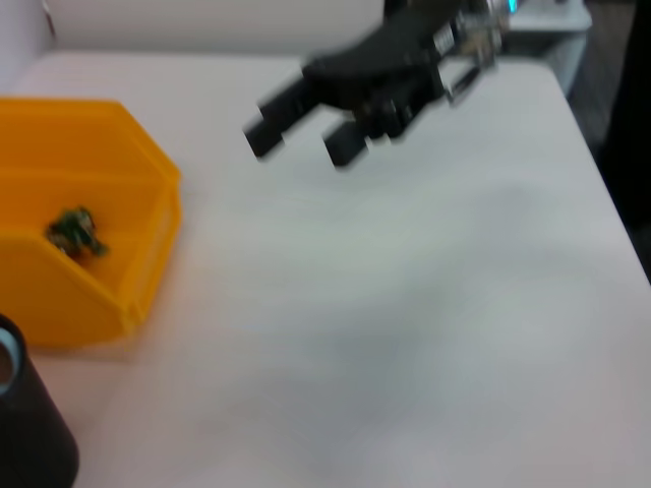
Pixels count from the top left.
Check whether the distance from the camera to pixel (63, 193) exceeds 100 cm.
=> No.
Check whether the distance from the camera to pixel (145, 205) exceeds 94 cm.
=> No.
Check whether the distance from the camera to pixel (381, 199) exceeds 20 cm.
=> Yes.
